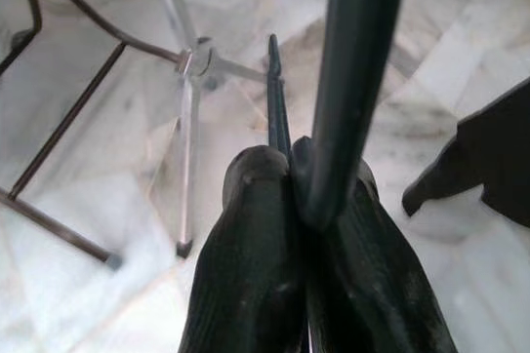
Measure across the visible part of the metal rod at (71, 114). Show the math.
Actual span ~ 39.0 cm
Edge pixels: (10, 198), (124, 44)
Span in pixels = sqrt((124 - 10)**2 + (198 - 44)**2) = 192 px
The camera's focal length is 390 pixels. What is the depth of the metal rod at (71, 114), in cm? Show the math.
Distance from the camera = focal length * actual span / span in pixels = 390 * 39.0 / 192 = 79.2 cm
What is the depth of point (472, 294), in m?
0.630
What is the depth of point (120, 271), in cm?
70.8
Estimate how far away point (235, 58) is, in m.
0.950
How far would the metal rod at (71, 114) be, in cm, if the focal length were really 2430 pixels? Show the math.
Distance from the camera = focal length * actual span / span in pixels = 2430 * 39.0 / 192 = 493.6 cm
